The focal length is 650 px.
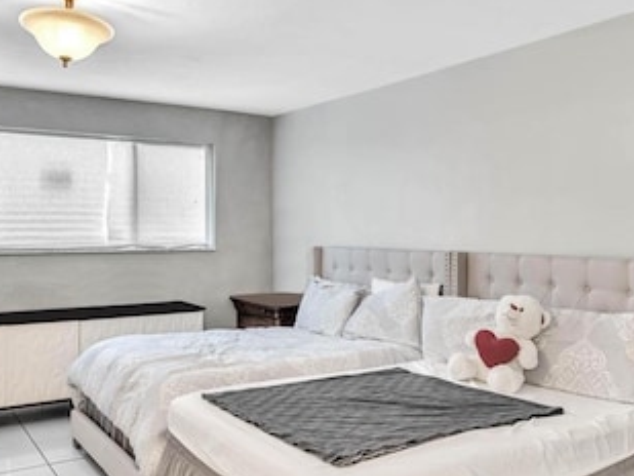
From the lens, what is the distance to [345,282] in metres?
4.99

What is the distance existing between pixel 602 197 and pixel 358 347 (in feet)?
5.16

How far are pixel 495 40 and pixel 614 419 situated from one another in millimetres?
2116

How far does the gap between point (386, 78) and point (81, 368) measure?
279 centimetres

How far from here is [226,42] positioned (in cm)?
369

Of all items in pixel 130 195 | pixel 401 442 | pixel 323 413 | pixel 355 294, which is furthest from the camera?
pixel 130 195

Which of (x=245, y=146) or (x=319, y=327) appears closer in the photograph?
(x=319, y=327)

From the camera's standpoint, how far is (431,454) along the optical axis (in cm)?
211

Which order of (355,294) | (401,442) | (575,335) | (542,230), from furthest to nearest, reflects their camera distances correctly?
(355,294) > (542,230) > (575,335) > (401,442)

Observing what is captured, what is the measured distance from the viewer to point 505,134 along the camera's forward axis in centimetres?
387

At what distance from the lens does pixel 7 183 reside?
193 inches

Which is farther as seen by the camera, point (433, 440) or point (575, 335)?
point (575, 335)

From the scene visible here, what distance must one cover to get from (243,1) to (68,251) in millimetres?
2895

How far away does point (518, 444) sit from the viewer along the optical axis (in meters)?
2.25

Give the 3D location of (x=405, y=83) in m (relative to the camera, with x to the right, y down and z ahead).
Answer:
(0.61, -1.08, 4.60)

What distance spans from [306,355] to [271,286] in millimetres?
2580

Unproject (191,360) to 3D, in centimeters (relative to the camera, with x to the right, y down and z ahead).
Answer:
(-66, 64, 337)

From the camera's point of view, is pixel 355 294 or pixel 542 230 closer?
pixel 542 230

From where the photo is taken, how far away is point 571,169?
351 centimetres

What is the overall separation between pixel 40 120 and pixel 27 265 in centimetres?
113

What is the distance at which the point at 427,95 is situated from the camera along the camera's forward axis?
4405 mm

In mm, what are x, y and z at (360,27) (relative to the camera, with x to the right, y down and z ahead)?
(222, -1098, 3454)

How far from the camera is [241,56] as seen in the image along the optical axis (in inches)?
157
